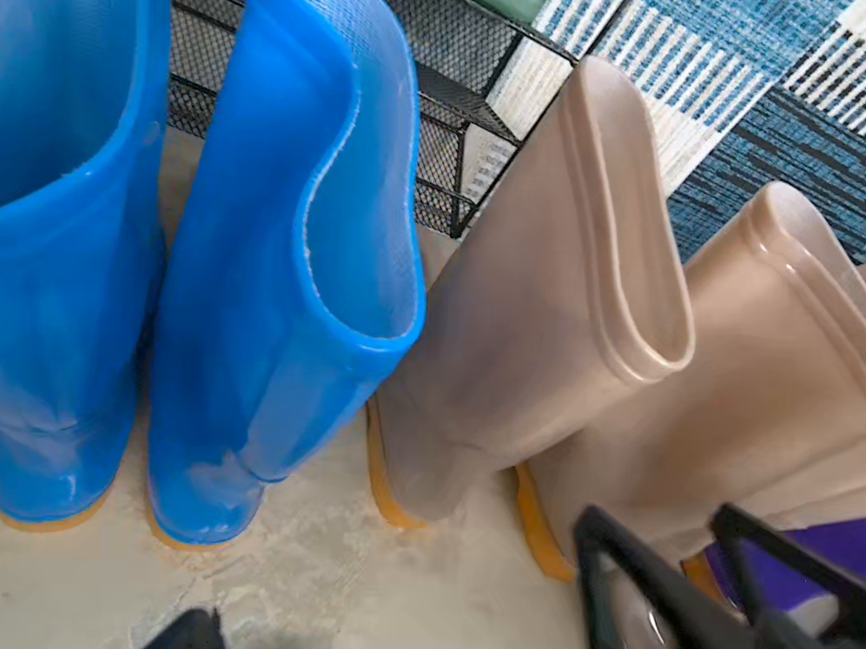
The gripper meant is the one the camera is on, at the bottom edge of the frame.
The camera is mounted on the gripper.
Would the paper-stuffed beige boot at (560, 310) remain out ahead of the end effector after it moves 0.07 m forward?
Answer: Yes.
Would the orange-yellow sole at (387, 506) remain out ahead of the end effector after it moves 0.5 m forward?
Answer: No.
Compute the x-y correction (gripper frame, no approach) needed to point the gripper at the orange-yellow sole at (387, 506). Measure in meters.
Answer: You'd move 0.069 m to the left and 0.197 m down.
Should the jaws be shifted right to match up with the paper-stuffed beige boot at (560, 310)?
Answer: Yes.
